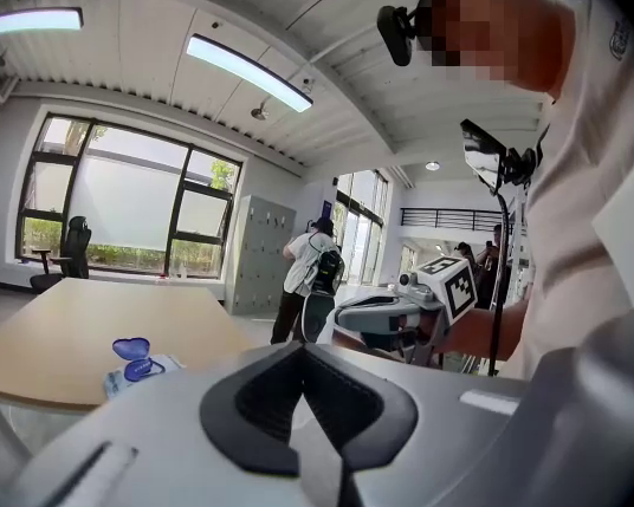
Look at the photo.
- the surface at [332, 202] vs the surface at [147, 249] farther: the surface at [332, 202]
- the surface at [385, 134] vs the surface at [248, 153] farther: the surface at [248, 153]
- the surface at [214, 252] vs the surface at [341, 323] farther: the surface at [214, 252]
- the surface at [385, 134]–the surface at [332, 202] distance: 9 feet
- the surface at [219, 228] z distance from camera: 10 feet
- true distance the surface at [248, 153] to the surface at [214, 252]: 6 feet
